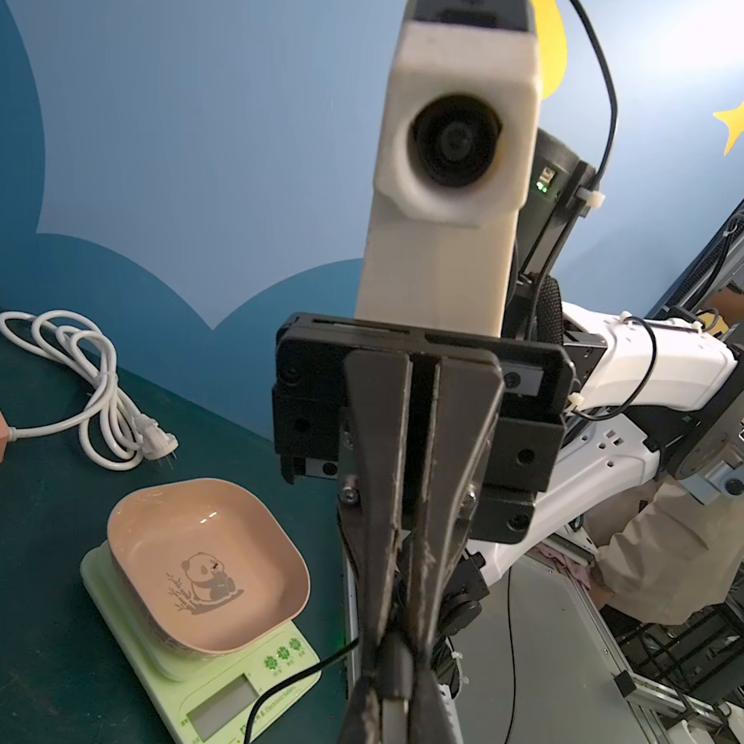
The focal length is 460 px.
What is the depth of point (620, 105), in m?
0.524
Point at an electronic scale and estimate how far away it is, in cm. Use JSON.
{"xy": [202, 689], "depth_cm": 32.3}
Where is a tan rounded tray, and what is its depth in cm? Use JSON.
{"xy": [206, 555], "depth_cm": 38.1}
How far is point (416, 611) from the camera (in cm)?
9.5
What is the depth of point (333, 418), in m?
0.156
